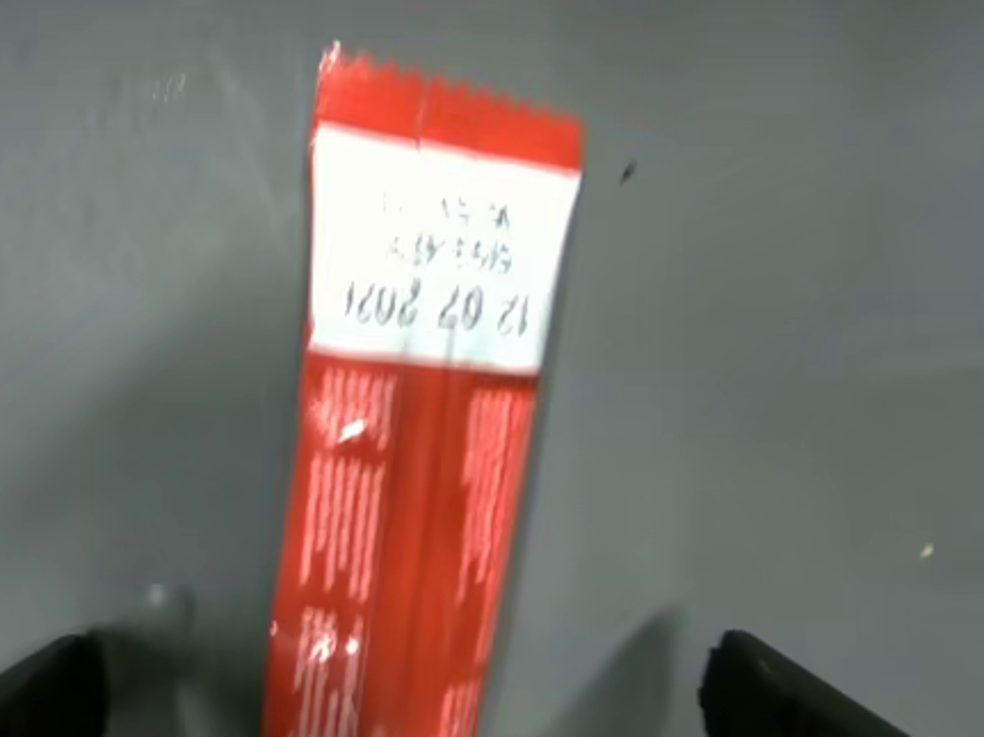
With depth held fixed, what translation aligns the gripper with the red snack packet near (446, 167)? Round it.
1 cm right / 6 cm up.
Quick check: fingertips to the red snack packet, along the approach axis, how far? Round it.
3 cm.
